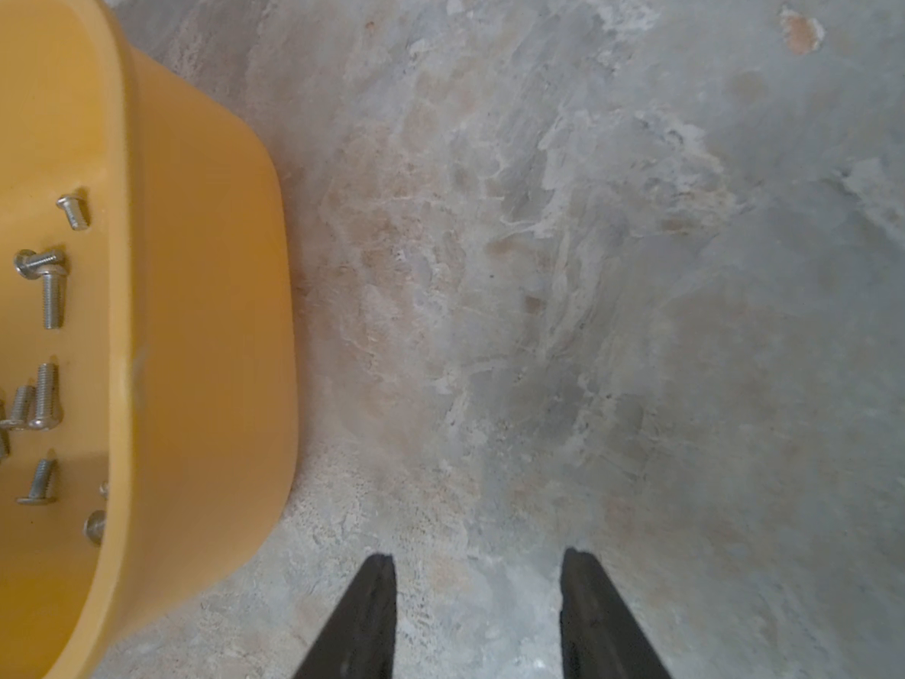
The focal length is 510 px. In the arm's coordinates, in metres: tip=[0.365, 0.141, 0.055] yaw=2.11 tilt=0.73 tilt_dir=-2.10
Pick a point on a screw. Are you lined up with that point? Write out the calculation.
Screw: pixel (38, 495)
Where the gripper would land if lowered straight down: (543, 518)
Error right in the image ≈ -0.204 m
Error up in the image ≈ -0.011 m, after correcting for the viewing angle (in raw pixels, the point is above the landing spot)
Image right, in the arm's axes = (cos(yaw), sin(yaw)) = (cos(2.11), sin(2.11)) = (-0.513, 0.858)
Image up, in the arm's axes = (-sin(yaw), cos(yaw)) = (-0.858, -0.513)
Move = error right × image right + error up × image up = -0.204 × (-0.513, 0.858) + (-0.011) × (-0.858, -0.513) = (0.114, -0.169) m
Target = tip + move = (0.365, 0.141) + (0.114, -0.169) = (0.479, -0.028) m
Distance to move = √(0.114² + (-0.169)²) = 0.204 m
Lined up (within 0.02 m)? 0.204 ≥ 0.02, so no
